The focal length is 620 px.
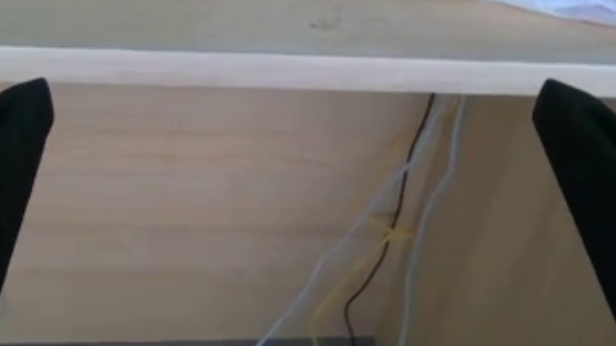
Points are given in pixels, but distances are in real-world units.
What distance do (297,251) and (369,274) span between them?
0.135m

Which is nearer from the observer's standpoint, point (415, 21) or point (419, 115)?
point (415, 21)

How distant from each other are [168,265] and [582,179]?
3.289 ft

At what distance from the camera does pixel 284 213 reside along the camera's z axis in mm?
1005

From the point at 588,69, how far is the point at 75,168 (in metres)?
0.754

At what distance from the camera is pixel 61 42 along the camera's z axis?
0.279 metres

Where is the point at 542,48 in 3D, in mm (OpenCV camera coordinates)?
(117, -63, 322)

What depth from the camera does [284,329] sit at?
1192 mm

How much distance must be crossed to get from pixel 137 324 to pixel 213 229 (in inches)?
11.72

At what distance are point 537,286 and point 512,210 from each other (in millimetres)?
89

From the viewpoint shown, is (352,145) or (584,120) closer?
(584,120)

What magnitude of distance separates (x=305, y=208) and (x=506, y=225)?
0.334 meters

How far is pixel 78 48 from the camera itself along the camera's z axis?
0.278 m

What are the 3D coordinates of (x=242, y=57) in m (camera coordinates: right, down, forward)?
(-0.032, -0.054, 0.290)

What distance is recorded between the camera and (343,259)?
1075 mm

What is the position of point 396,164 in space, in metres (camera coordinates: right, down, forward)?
(0.128, -0.013, 0.952)

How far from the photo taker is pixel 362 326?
1.201m

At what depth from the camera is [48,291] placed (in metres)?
1.087

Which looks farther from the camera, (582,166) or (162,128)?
(162,128)

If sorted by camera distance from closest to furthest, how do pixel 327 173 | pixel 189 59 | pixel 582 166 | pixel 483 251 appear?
pixel 582 166 → pixel 189 59 → pixel 483 251 → pixel 327 173

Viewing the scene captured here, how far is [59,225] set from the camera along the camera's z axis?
976 millimetres

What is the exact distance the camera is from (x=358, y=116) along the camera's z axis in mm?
889

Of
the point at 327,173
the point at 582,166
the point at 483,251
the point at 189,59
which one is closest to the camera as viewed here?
the point at 582,166
